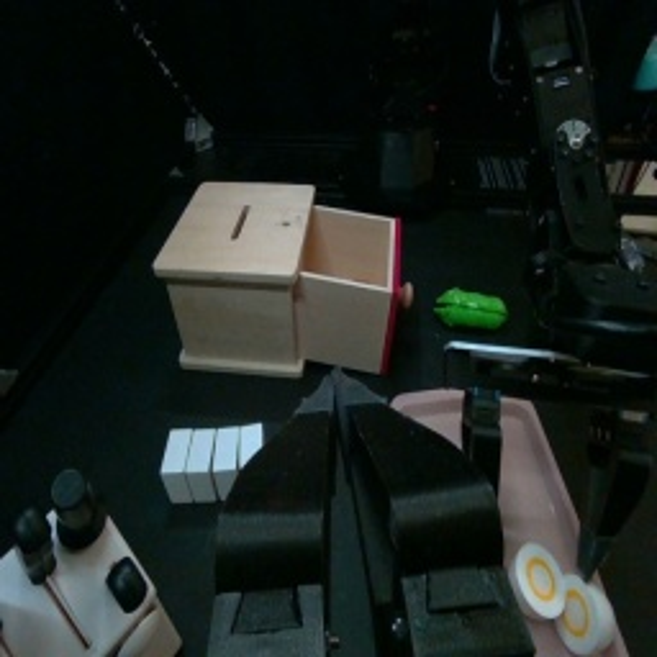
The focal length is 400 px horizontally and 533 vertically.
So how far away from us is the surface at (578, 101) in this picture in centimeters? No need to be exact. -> 28 cm
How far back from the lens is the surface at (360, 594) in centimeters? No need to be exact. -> 33 cm
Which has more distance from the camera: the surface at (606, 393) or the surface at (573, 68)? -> the surface at (573, 68)
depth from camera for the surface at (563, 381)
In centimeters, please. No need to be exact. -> 23 cm
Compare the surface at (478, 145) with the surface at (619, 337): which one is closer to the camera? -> the surface at (619, 337)
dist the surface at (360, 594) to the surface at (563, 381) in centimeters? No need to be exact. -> 21 cm
